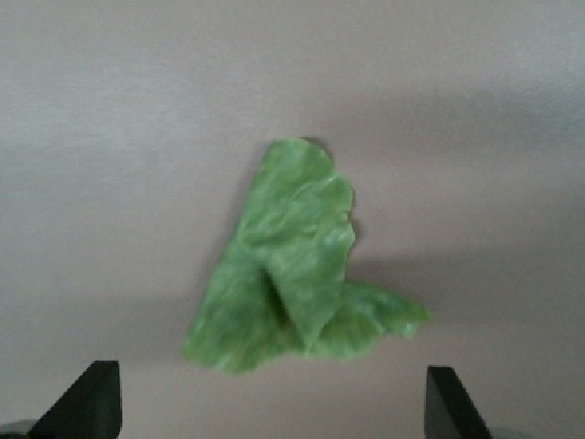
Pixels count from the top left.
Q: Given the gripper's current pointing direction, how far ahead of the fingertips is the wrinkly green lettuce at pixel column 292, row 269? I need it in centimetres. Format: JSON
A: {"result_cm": 7.4}
